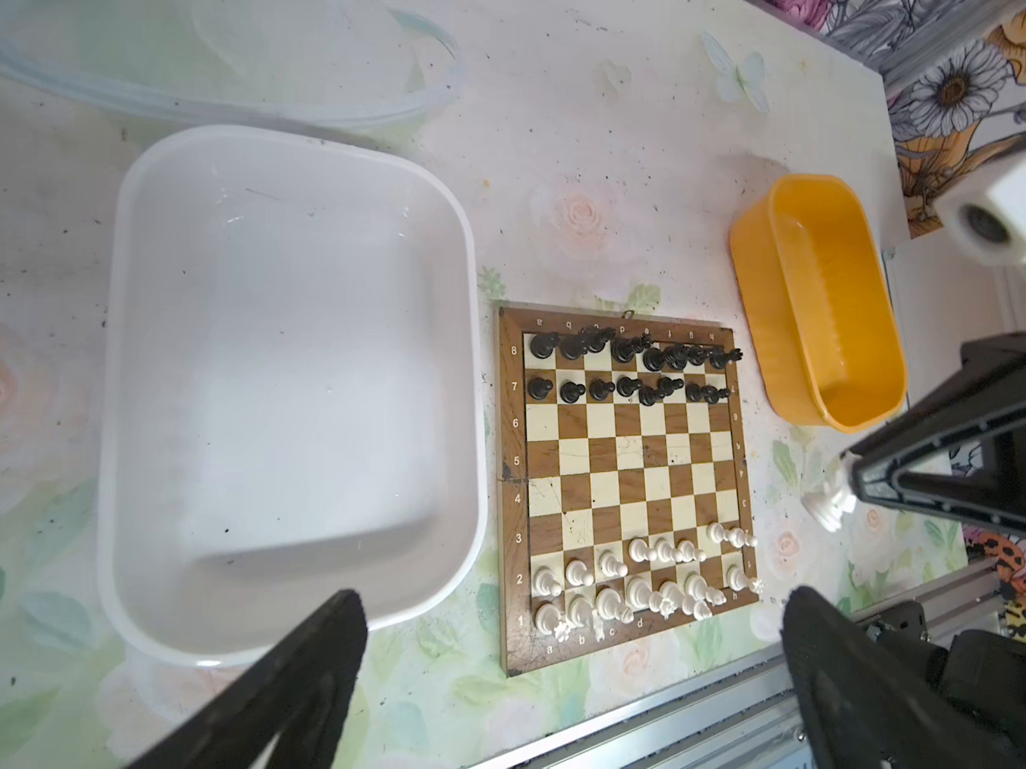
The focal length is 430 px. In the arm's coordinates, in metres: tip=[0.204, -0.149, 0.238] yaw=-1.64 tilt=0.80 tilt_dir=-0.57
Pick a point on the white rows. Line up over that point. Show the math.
White rows: pixel (578, 571)
Spot straight below the gripper: (424, 520)
Error right in the image ≈ 0.106 m
Error up in the image ≈ -0.037 m
Image right, in the arm's axes = (cos(yaw), sin(yaw)) = (cos(-1.64), sin(-1.64)) = (-0.069, -0.998)
Image up, in the arm's axes = (-sin(yaw), cos(yaw)) = (0.998, -0.069)
Move = error right × image right + error up × image up = 0.106 × (-0.069, -0.998) + (-0.037) × (0.998, -0.069) = (-0.044, -0.103) m
New position = tip + move = (0.204, -0.149) + (-0.044, -0.103) = (0.160, -0.252) m
Distance to move = √((-0.044)² + (-0.103)²) = 0.112 m
Lined up already (within 0.02 m)? 0.112 ≥ 0.02, so no
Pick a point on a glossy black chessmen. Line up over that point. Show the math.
Glossy black chessmen: pixel (597, 389)
Spot straight below the gripper: (424, 520)
Error right in the image ≈ 0.123 m
Error up in the image ≈ 0.089 m
Image right, in the arm's axes = (cos(yaw), sin(yaw)) = (cos(-1.64), sin(-1.64)) = (-0.069, -0.998)
Image up, in the arm's axes = (-sin(yaw), cos(yaw)) = (0.998, -0.069)
Move = error right × image right + error up × image up = 0.123 × (-0.069, -0.998) + 0.089 × (0.998, -0.069) = (0.080, -0.129) m
New position = tip + move = (0.204, -0.149) + (0.080, -0.129) = (0.284, -0.278) m
Distance to move = √(0.080² + (-0.129)²) = 0.152 m
Lined up already (within 0.02 m)? 0.152 ≥ 0.02, so no
